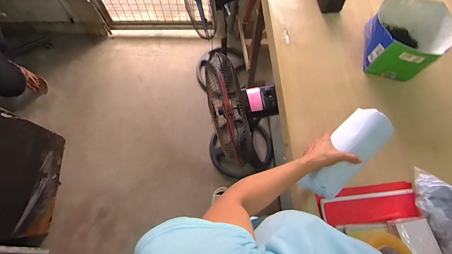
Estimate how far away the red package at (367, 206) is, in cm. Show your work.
Edges: (319, 211), (415, 199)
Real size ≈ 26.8 cm
Apparent size = sqrt((415 - 319)^2 + (211 - 199)^2) = 97 px
Focal length ≈ 230 px
Depth = focal length * real size / apparent size = 230 * 26.8 / 97 = 63.5 cm
